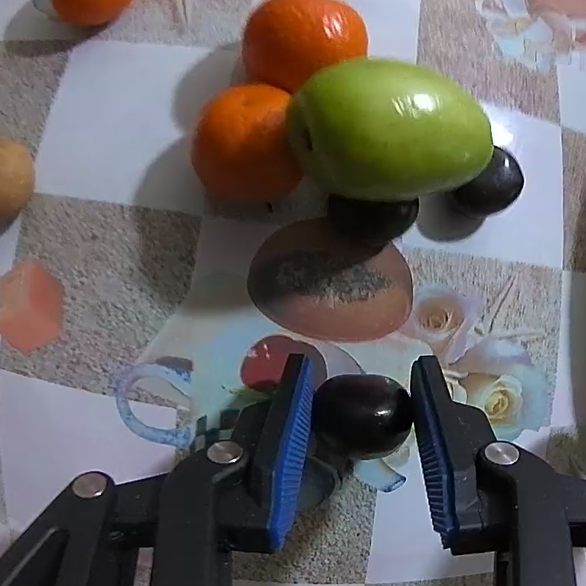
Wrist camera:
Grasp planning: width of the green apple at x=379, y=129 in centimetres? about 3.4 centimeters
